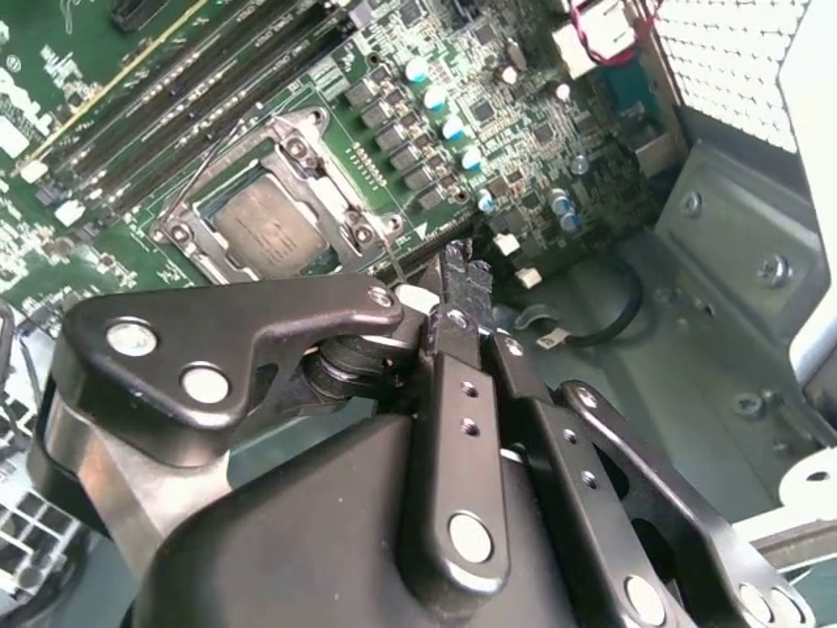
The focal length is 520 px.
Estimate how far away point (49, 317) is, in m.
0.265
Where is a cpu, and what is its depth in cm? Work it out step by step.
Position in the image: (264, 226)
Edges: (234, 196), (307, 269)
Apparent size = √((307 - 234)² + (269 - 196)²) = 103 px
True size ≈ 4.4 cm
Depth = focal length · true size / apparent size = 520 · 4.4 / 103 = 22.2 cm
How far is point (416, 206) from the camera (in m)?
0.232
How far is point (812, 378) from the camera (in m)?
0.110
